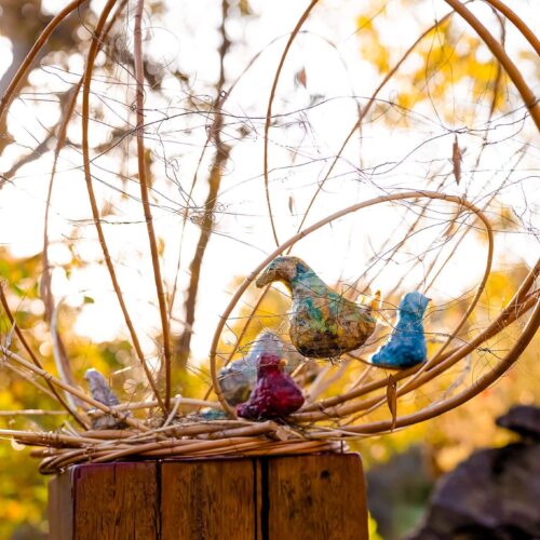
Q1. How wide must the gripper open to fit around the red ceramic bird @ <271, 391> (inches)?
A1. 3.0 in or so.

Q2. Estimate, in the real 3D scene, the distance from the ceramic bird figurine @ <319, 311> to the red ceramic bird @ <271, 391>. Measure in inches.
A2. 5.1 in

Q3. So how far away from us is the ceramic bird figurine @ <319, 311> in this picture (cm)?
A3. I'd say 153.4 cm.

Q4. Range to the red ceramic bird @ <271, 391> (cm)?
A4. The red ceramic bird @ <271, 391> sits about 160.1 cm away.

